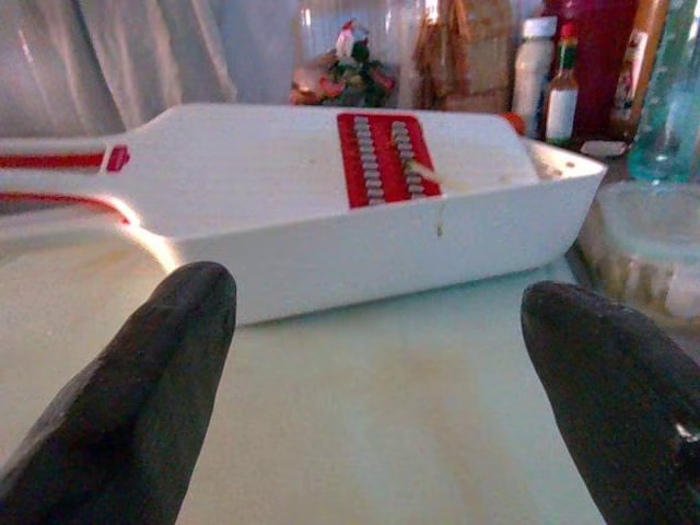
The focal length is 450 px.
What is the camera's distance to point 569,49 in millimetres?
474

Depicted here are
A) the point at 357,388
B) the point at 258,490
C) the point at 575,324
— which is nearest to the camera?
the point at 575,324

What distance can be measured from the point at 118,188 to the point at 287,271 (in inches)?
3.23

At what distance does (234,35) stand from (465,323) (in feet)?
1.98

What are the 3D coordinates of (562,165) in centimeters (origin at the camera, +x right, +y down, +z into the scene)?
(10.5, -4.9, 22.1)

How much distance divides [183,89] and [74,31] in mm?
173

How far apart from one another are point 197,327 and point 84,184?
15.6 cm

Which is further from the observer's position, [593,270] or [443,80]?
[443,80]

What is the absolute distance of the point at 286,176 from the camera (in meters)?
0.20

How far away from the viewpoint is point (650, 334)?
0.07 metres

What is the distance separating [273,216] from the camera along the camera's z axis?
17.8 centimetres

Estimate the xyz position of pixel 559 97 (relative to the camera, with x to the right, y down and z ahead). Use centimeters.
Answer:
(22.2, -17.9, 47.6)

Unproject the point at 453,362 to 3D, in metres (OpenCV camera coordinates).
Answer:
(0.037, 0.037, 0.167)

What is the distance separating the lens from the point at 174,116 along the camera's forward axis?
0.22 meters

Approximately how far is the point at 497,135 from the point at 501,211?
7.2cm

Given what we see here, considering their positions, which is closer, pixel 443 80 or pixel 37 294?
pixel 37 294

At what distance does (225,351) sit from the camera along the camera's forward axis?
9.5cm

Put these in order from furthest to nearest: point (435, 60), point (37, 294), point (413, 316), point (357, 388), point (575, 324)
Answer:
point (435, 60) → point (37, 294) → point (413, 316) → point (357, 388) → point (575, 324)

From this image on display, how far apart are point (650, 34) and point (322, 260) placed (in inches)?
17.16

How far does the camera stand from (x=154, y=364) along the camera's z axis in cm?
6.3

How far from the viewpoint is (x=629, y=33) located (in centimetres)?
44.6

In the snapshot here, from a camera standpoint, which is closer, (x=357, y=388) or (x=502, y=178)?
(x=357, y=388)

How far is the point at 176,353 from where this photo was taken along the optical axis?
6.7 cm
